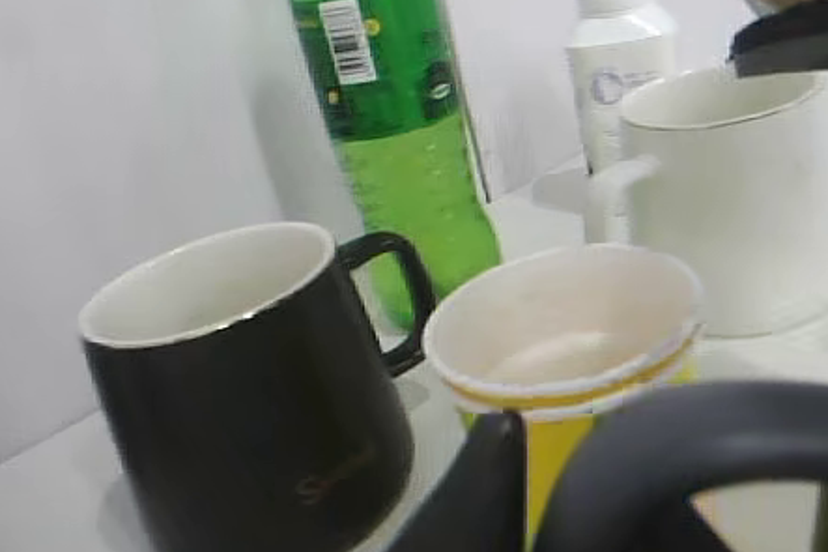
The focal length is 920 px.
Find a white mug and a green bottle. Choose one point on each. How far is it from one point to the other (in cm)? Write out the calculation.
White mug: at (729, 189), depth: about 34.1 cm
Green bottle: at (374, 77), depth: about 37.3 cm
Difference in the image plane: about 14.5 cm
Depth difference = 37.3 - 34.1 = 3.2 cm
Total distance = sqrt(difference in the image plane^2 + depth difference^2) = sqrt(14.5^2 + 3.2^2) = 14.8 cm
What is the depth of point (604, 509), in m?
0.083
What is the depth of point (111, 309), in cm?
29.5
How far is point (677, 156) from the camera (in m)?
0.344
